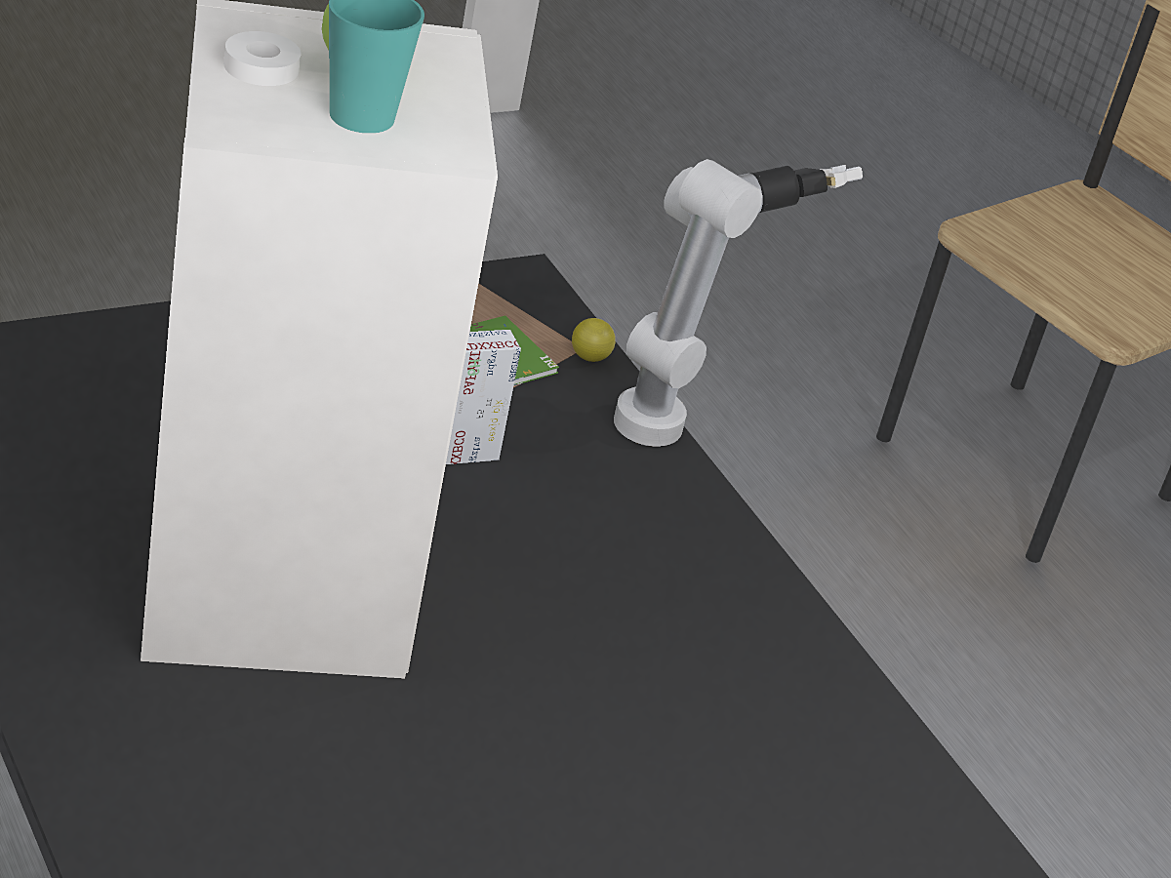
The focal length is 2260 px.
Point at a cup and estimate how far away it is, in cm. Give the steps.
Position in the image: (370, 59)
Opposite edges: (329, 66), (409, 66)
Size in the image = 409 - 329 = 80 px
Physical size ~ 7.2 cm
Distance = focal length * physical size / size in the image = 2260 * 7.2 / 80 = 203.4 cm
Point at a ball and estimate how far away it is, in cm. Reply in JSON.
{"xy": [593, 339], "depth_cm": 290.7}
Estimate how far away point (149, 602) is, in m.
2.313
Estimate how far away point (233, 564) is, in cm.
229.2
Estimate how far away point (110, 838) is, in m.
2.164
